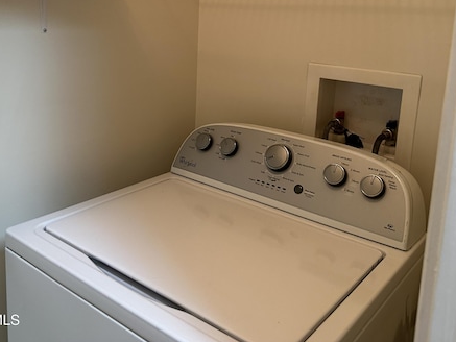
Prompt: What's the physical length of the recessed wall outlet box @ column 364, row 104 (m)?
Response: 0.28

